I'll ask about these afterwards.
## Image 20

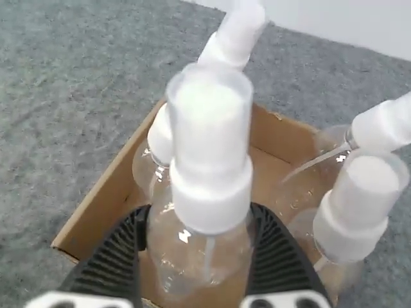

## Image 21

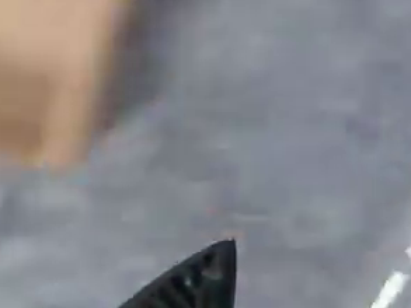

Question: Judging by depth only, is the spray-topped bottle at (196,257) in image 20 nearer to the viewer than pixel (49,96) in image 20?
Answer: yes

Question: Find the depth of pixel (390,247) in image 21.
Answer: approx. 24.5 centimetres

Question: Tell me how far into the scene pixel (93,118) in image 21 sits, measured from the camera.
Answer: approx. 24.0 centimetres

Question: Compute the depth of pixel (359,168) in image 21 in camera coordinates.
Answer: approx. 24.0 centimetres

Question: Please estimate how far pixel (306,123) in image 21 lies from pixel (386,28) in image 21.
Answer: approx. 4.7 centimetres

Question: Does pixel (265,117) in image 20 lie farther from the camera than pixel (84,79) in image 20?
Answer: no

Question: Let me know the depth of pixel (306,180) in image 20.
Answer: approx. 30.4 centimetres

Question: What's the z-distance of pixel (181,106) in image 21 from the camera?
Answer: approx. 23.9 centimetres

